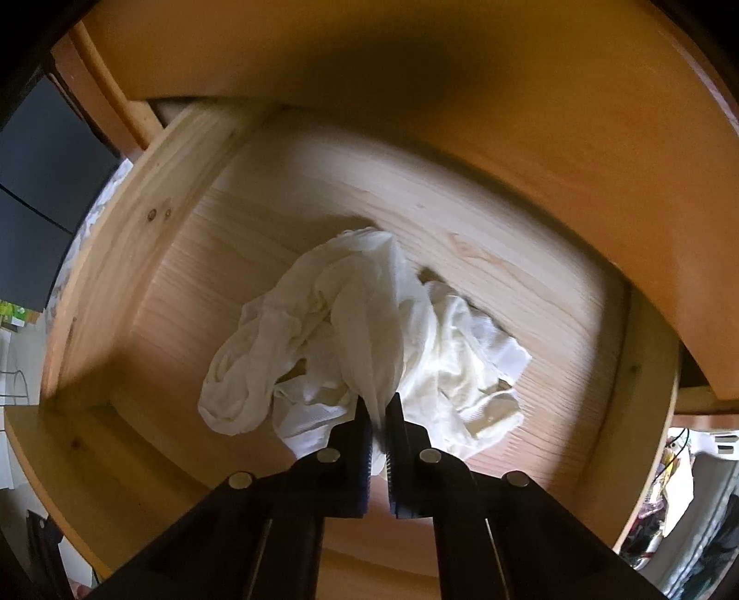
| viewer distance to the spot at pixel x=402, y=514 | 6.1 centimeters |
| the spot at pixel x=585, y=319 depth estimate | 16.3 centimeters |
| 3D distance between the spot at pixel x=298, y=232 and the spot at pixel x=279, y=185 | 4.0 centimeters |
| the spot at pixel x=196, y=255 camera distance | 15.2 centimeters |
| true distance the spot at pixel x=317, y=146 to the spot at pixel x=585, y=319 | 22.7 centimeters |
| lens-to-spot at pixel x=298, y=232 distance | 15.7 centimeters |
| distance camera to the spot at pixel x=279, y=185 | 16.0 centimeters |
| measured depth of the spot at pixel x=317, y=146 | 16.6 centimeters |
